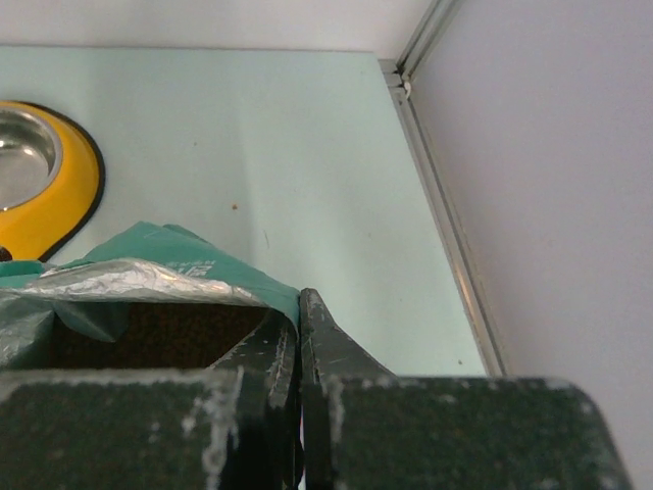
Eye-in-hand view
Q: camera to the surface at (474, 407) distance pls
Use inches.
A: Approx. 1.3 in.
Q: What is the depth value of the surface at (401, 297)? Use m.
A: Approx. 0.576 m.
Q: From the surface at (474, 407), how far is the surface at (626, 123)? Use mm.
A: Approx. 523 mm.
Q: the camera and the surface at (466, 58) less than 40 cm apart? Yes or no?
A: No.
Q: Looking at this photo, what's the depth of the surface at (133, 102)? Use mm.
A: Approx. 576 mm.
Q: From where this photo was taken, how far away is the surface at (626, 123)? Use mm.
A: Approx. 451 mm.
